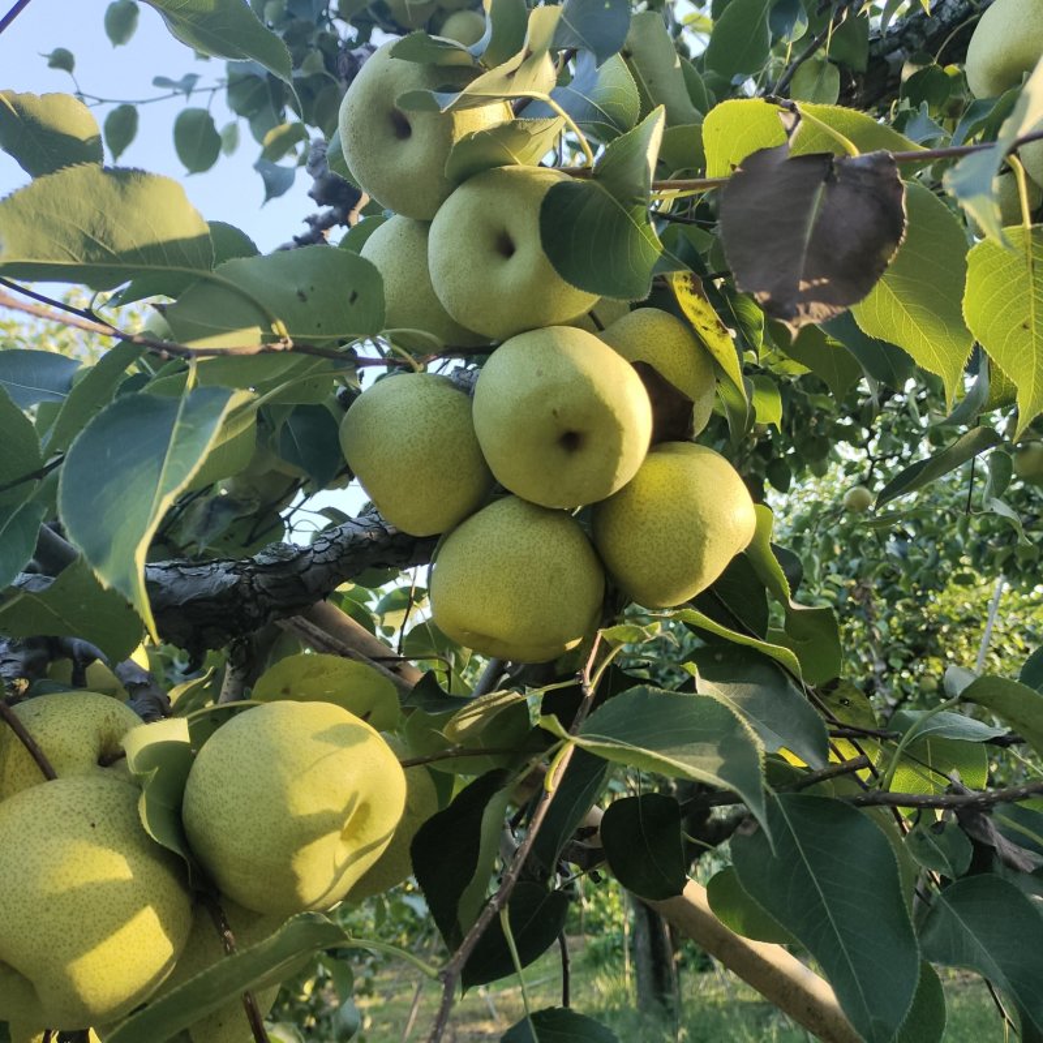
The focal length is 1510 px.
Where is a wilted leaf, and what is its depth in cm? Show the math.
Location: (811, 230)
Opposite edges: (728, 261), (901, 194)
Span in pixels = sqrt((901 - 728)^2 + (261 - 194)^2) = 186 px
Real span ≈ 6.7 cm
Depth = focal length * real span / span in pixels = 1510 * 6.7 / 186 = 54.4 cm
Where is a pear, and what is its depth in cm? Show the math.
Location: (291, 806)
Opposite edges: (202, 866), (385, 743)
Span in pixels = sqrt((385 - 202)^2 + (866 - 743)^2) = 220 px
Real span ≈ 9.0 cm
Depth = focal length * real span / span in pixels = 1510 * 9.0 / 220 = 61.8 cm
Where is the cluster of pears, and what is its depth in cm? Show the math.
Location: (522, 394)
Opposite edges: (376, 55), (600, 613)
Span in pixels = sqrt((600 - 376)^2 + (613 - 55)^2) = 601 px
Real span ≈ 27.4 cm
Depth = focal length * real span / span in pixels = 1510 * 27.4 / 601 = 68.8 cm
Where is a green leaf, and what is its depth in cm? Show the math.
Location: (134, 481)
Opposite edges: (93, 567), (202, 387)
Span in pixels = sqrt((202 - 93)^2 + (567 - 387)^2) = 210 px
Real span ≈ 7.5 cm
Depth = focal length * real span / span in pixels = 1510 * 7.5 / 210 = 53.9 cm
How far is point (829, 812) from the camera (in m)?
0.632
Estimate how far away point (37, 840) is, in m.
0.593
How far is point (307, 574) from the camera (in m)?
0.827
